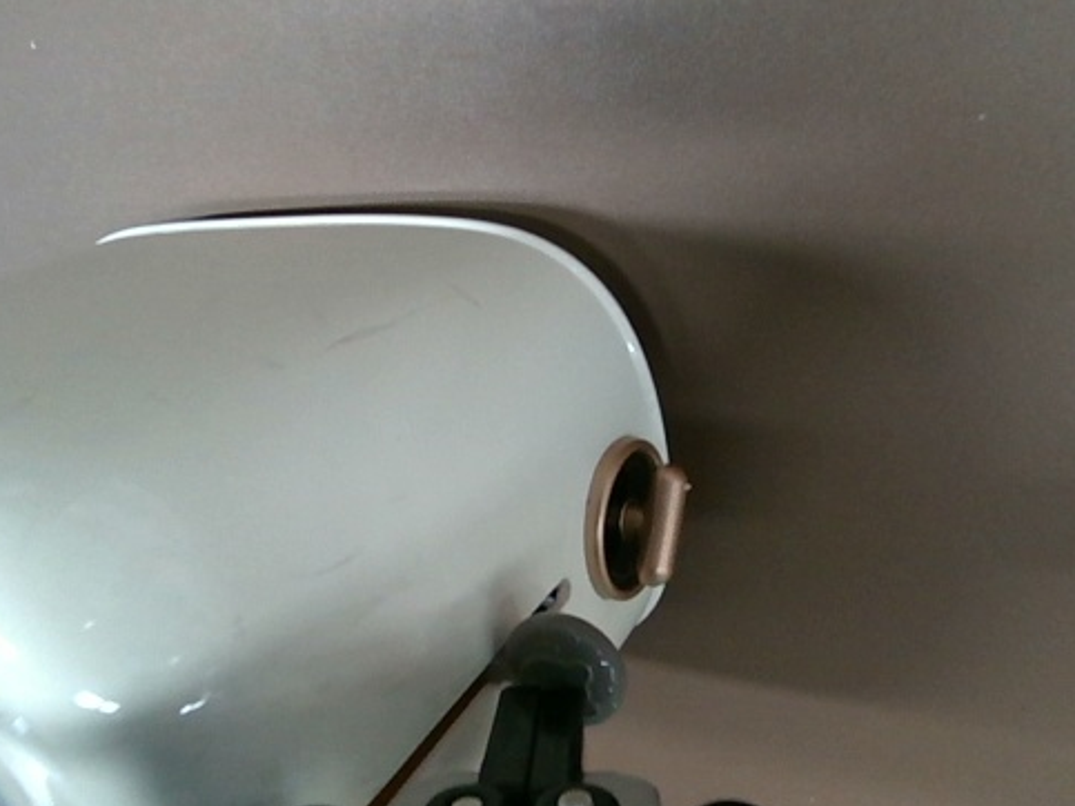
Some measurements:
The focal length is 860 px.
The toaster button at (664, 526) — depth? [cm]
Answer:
The depth is 20.6 cm.
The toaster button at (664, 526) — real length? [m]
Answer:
I'd put the toaster button at (664, 526) at 0.038 m.
